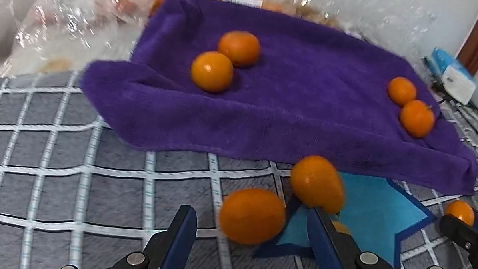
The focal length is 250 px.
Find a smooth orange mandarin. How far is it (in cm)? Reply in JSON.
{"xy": [212, 69], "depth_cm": 18.3}
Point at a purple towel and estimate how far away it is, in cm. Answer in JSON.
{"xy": [315, 94], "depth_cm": 23.3}
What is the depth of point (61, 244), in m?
0.101
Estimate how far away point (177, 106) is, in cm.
14.0
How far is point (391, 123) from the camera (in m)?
0.234
